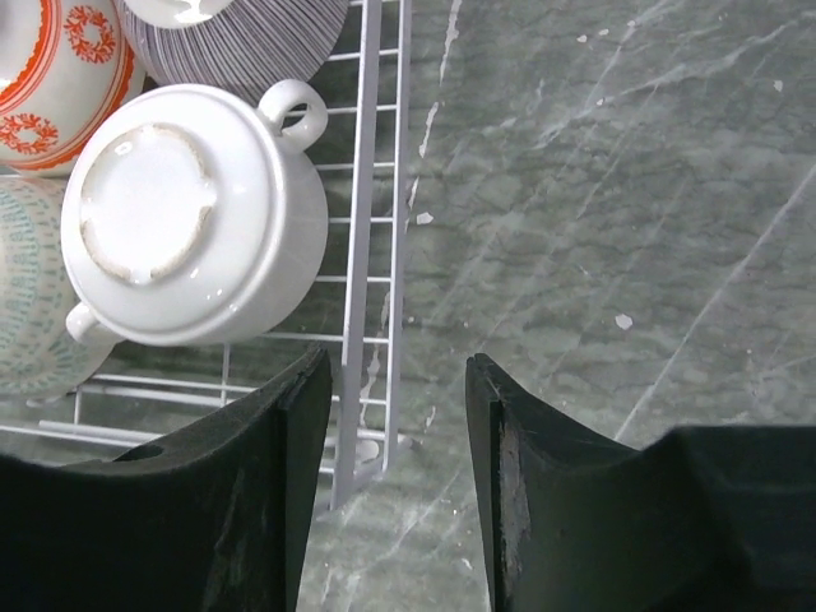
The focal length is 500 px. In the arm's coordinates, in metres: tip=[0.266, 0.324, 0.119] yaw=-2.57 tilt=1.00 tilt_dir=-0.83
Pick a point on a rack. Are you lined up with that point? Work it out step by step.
Rack: at (43, 421)
Where the gripper would land if lowered vertically: (466, 355)
Error right in the image ≈ -0.266 m
Error up in the image ≈ -0.044 m
Image right, in the arm's axes = (cos(yaw), sin(yaw)) = (cos(-2.57), sin(-2.57)) = (-0.841, -0.541)
Image up, in the arm's axes = (-sin(yaw), cos(yaw)) = (0.541, -0.841)
Move = error right × image right + error up × image up = -0.266 × (-0.841, -0.541) + (-0.044) × (0.541, -0.841) = (0.200, 0.181) m
Goal = tip + move = (0.266, 0.324) + (0.200, 0.181) = (0.466, 0.505) m
Length of the move = √(0.200² + 0.181²) = 0.270 m
Lined up (within 0.02 m)? 0.270 ≥ 0.02, so no
